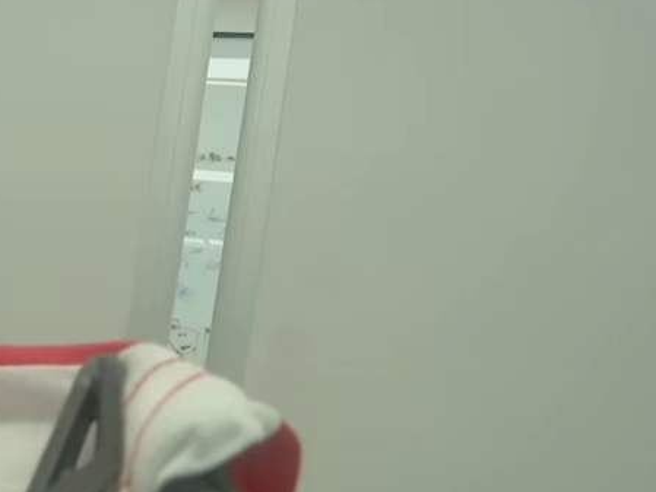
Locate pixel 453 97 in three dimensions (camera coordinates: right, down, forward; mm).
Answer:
(98, -122, 668)

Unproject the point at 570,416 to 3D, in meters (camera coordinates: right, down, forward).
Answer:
(0.178, 0.132, 0.611)

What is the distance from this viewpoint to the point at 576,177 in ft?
2.15

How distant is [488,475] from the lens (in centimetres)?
59.5

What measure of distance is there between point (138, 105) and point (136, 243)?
130 mm

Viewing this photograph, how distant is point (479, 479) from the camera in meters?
0.59

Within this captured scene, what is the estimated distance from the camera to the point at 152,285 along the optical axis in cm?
60.8

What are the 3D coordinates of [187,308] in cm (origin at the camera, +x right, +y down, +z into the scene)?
(-11.5, 5.2, 60.8)

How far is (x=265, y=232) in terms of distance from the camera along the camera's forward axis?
2.060 feet

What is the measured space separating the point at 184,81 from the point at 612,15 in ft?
1.15

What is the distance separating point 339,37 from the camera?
0.68m

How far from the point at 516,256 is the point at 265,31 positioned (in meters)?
0.28

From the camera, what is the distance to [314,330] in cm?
61.2

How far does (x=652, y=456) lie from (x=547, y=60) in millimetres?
322

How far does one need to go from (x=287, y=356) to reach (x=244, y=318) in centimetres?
4.6

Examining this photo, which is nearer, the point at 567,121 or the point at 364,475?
the point at 364,475

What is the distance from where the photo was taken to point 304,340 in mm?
610

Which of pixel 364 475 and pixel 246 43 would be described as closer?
pixel 364 475

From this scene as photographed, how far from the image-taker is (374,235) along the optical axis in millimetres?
635

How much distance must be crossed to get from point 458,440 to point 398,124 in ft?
0.86
